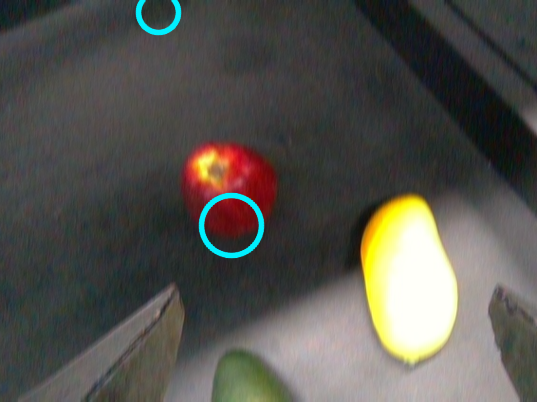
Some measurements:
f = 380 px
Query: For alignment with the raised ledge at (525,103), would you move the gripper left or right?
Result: right
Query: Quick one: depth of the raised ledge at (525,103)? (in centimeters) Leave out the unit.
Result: 27.6
